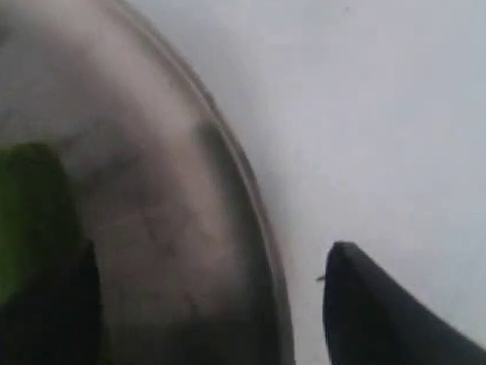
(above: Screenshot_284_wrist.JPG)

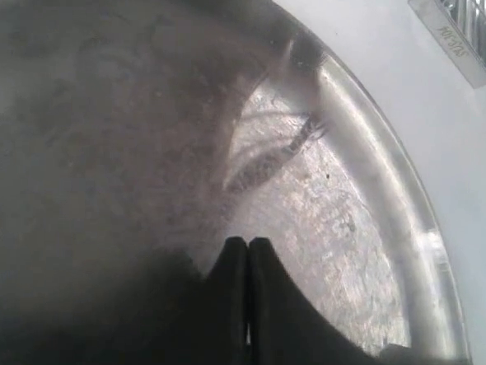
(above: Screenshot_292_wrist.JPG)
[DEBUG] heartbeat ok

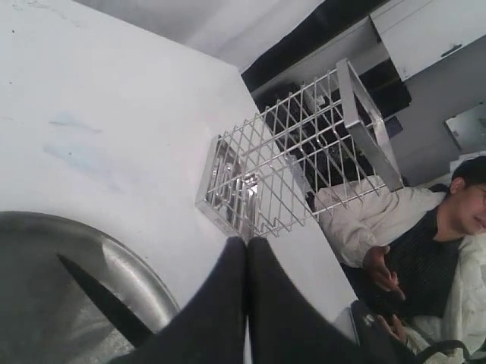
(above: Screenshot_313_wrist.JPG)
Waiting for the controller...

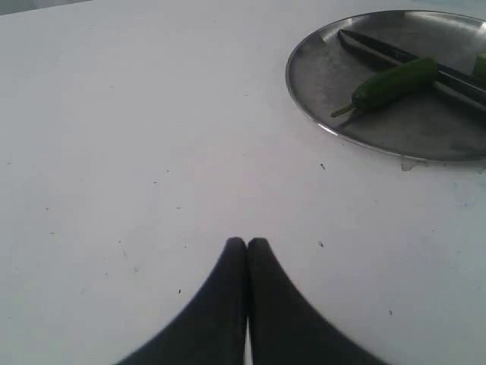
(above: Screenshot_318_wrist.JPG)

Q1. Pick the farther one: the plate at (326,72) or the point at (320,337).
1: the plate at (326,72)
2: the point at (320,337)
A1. 1

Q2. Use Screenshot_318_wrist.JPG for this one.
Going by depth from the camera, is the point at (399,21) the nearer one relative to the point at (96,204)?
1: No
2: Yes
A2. 1

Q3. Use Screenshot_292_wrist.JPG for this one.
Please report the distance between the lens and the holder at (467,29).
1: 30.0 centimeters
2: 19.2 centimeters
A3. 1

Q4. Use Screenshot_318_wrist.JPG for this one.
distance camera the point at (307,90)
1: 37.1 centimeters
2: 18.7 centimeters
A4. 1

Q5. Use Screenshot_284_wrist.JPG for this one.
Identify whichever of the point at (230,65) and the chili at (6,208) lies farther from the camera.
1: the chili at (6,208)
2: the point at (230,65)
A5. 2

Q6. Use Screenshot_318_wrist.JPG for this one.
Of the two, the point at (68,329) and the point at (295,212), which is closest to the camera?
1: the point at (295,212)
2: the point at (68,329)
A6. 2

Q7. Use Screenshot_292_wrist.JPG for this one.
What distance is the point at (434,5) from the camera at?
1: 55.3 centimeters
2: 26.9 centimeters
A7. 2

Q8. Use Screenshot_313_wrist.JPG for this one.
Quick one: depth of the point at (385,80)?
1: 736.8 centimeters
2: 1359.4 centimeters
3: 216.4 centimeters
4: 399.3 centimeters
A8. 3

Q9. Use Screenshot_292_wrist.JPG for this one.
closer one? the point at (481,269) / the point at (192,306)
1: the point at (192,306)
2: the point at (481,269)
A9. 1

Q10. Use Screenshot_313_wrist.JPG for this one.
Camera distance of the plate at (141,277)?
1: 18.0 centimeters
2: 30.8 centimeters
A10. 2

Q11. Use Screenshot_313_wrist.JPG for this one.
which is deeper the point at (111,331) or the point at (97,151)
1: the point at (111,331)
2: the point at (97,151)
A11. 2

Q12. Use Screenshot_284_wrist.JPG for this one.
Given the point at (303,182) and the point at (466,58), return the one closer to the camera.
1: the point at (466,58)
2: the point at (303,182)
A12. 2

